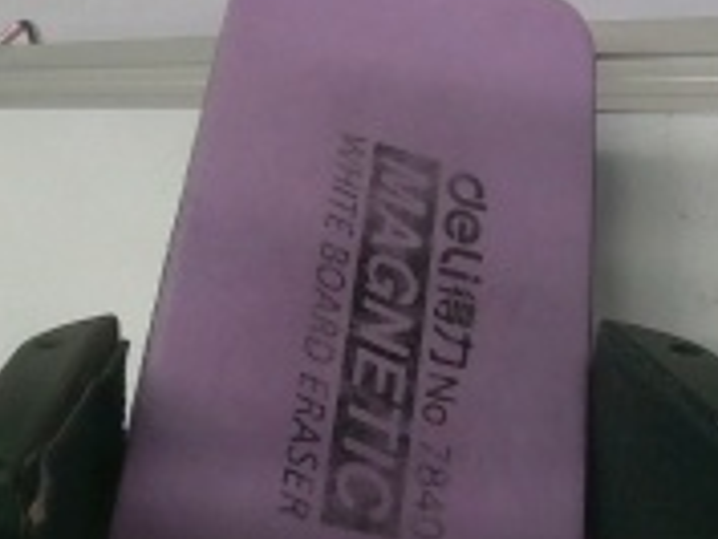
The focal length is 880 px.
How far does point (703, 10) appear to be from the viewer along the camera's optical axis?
16.4 cm

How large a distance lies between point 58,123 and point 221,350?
0.13 metres

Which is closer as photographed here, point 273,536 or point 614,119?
point 273,536

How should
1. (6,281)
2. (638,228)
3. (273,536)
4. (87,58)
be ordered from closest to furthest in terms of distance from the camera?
(273,536) → (638,228) → (6,281) → (87,58)

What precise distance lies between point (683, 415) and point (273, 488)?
38mm

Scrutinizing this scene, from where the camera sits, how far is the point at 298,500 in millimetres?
83

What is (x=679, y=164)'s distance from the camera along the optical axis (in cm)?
14.0

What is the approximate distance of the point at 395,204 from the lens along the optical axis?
3.92 inches

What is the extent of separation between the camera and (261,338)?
89 millimetres

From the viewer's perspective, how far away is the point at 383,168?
0.10 m

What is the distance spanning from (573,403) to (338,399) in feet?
0.08

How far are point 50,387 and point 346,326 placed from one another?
0.03 m

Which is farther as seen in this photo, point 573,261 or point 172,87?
point 172,87

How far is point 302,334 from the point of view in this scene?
90 millimetres

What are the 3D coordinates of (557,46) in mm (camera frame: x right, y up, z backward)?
(25, 29, -121)

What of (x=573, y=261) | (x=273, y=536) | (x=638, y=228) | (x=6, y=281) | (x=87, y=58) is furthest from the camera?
(x=87, y=58)

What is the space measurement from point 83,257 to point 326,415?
10.1 centimetres

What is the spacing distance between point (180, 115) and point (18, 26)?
80 millimetres

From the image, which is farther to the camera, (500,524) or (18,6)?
(18,6)

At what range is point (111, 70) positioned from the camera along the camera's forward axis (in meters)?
0.20

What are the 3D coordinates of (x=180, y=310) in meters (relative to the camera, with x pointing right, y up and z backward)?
(-0.018, -0.004, -0.089)

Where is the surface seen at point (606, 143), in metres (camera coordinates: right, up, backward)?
(0.038, 0.019, -0.146)

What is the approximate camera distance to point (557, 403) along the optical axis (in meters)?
0.09
